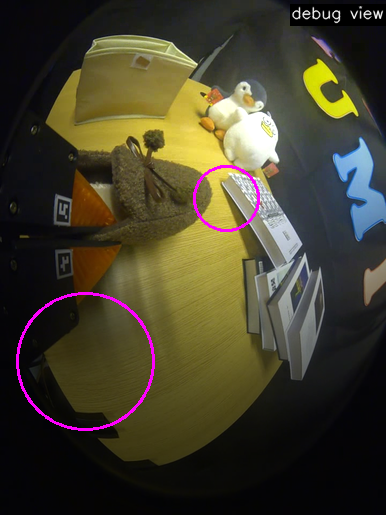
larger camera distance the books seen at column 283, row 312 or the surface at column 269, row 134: the surface at column 269, row 134
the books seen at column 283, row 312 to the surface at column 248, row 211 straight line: 22.1 cm
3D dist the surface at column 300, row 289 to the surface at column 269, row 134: 41.0 cm
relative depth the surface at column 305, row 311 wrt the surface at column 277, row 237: -6.1 cm
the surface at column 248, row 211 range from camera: 35.1 cm
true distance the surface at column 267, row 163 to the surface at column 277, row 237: 26.2 cm
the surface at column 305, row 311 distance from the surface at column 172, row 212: 34.1 cm
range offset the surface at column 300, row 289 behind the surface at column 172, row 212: 17.9 cm
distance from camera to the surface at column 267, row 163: 43.0 cm
